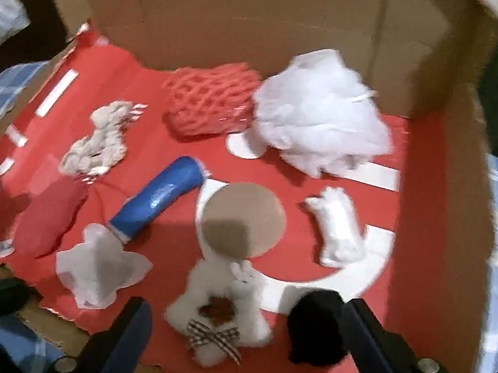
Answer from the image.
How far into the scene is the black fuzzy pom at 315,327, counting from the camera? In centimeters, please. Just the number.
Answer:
14.7
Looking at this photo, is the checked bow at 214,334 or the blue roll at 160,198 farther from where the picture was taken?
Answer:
blue roll
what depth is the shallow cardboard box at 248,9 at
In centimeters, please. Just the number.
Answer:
20.7
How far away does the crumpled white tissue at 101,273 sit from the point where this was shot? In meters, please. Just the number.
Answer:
0.180
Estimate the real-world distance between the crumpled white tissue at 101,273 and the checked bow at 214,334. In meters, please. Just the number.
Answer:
0.083
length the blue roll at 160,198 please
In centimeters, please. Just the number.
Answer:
7.5
